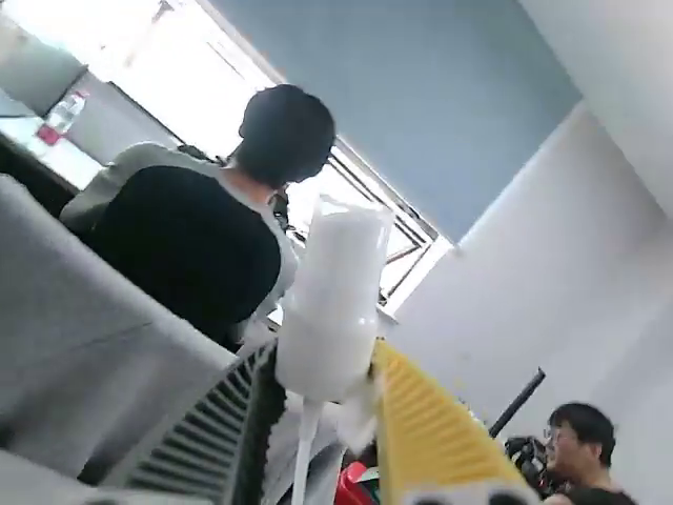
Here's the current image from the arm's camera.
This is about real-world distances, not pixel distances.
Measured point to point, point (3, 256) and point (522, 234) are 2.98 m apart.
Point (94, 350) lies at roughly 0.46 m from the camera.
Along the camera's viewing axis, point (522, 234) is 3.02 m out.
